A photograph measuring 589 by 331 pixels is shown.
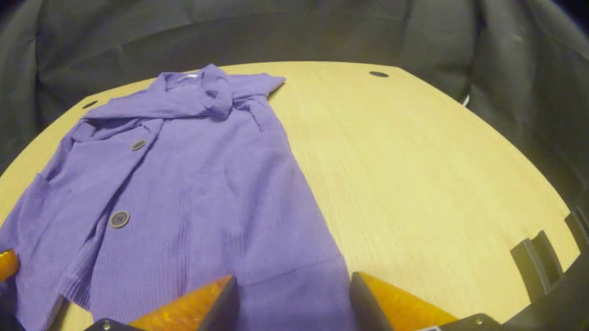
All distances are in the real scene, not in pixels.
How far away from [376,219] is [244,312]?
131mm

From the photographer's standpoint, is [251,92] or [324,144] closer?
[324,144]

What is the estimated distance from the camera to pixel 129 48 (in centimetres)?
52.7

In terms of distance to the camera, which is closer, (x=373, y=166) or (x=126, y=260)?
(x=126, y=260)

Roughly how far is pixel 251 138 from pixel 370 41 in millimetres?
608

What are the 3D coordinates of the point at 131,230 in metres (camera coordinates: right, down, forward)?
(-0.135, 0.057, 0.155)

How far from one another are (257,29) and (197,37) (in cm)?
17.7

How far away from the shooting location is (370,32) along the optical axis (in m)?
0.59

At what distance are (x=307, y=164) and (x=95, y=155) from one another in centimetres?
27.8

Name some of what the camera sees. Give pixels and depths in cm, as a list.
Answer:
- cardigan (199, 188): 19.5 cm

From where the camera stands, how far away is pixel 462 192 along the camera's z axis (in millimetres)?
208

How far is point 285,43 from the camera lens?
605 millimetres

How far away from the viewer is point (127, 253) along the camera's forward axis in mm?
137

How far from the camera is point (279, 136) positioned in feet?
0.83

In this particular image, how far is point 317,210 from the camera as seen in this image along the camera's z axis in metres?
0.18

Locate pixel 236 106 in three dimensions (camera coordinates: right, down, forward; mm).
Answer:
(-83, -99, 324)

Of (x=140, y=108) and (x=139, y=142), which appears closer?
(x=139, y=142)

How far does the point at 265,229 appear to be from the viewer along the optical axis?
0.16m
